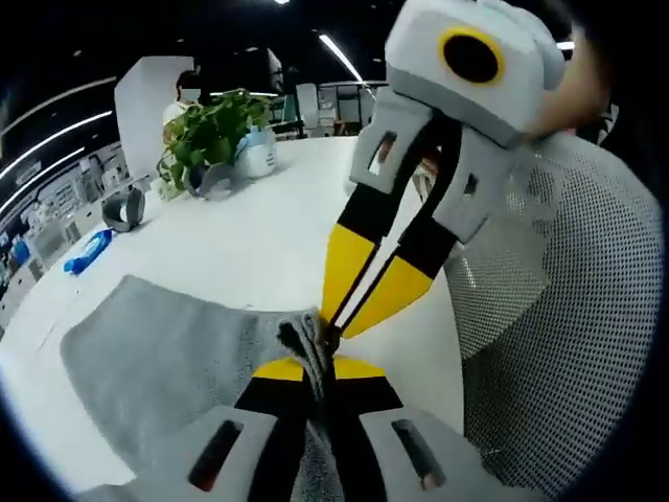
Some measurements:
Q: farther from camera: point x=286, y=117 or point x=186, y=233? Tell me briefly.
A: From the camera's viewpoint, the farther of point x=286, y=117 and point x=186, y=233 is point x=286, y=117.
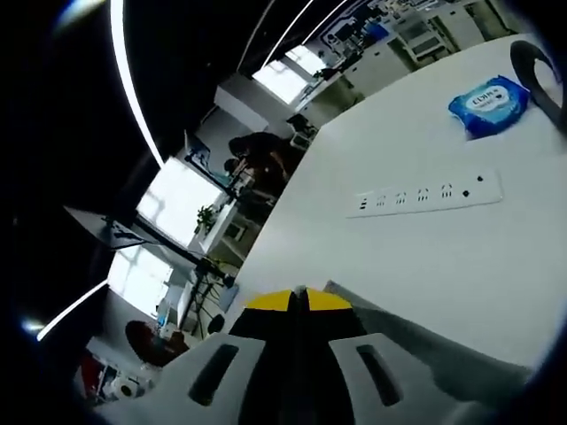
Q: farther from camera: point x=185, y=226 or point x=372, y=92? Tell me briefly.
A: From the camera's viewpoint, the farther of point x=185, y=226 and point x=372, y=92 is point x=185, y=226.
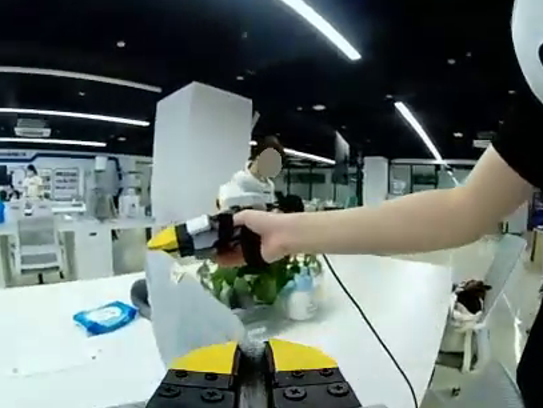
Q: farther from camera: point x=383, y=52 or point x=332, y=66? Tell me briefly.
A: From the camera's viewpoint, the farther of point x=383, y=52 and point x=332, y=66 is point x=332, y=66.
